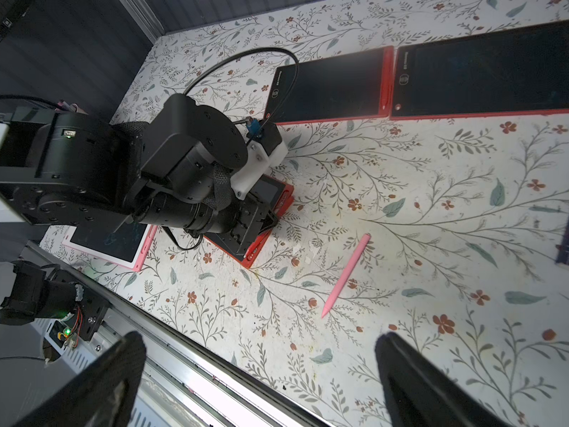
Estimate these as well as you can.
Where does the pink stylus at [345, 274] sit, left or right, with respect to the gripper?
Answer:
That's right.
How far forward must the end effector still travel before its fingertips come level with the pink stylus at [345, 274]? No need to be exact.
Answer:
18 cm or so.
